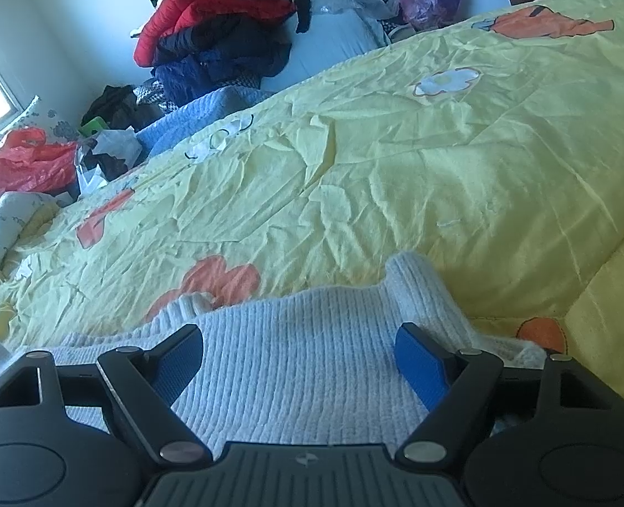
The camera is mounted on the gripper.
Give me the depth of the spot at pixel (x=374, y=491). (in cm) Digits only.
5.1
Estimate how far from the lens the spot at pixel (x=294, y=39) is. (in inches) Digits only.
59.5
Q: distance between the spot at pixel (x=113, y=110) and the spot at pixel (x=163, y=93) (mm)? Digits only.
1028
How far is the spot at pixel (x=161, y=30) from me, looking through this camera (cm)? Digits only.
142.4
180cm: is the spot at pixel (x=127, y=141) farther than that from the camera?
no
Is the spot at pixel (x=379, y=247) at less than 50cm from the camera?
yes
